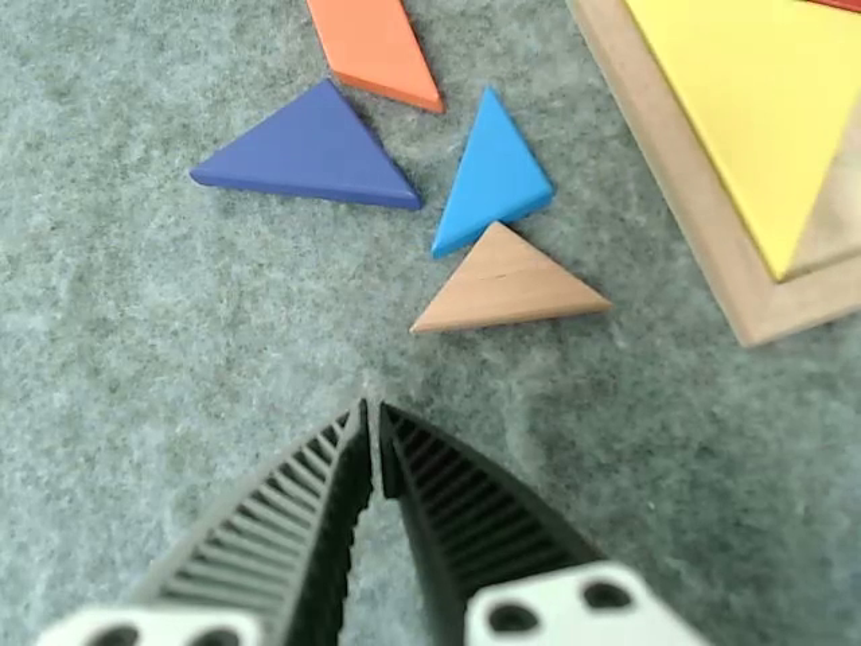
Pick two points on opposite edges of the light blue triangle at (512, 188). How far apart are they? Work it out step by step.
Actual span ≈ 2.4 cm
Edge pixels: (456, 170), (549, 201)
Apparent span = √((549 - 456)² + (201 - 170)²) = 98 px
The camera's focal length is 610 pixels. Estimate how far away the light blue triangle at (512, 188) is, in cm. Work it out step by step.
Distance = focal length · actual span / apparent span = 610 · 2.4 / 98 = 14.9 cm
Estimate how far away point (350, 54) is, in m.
0.17
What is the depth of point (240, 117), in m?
0.18
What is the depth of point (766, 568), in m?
0.13
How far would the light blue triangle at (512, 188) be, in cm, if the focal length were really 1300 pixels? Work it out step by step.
Distance = focal length · actual span / apparent span = 1300 · 2.4 / 98 = 31.8 cm
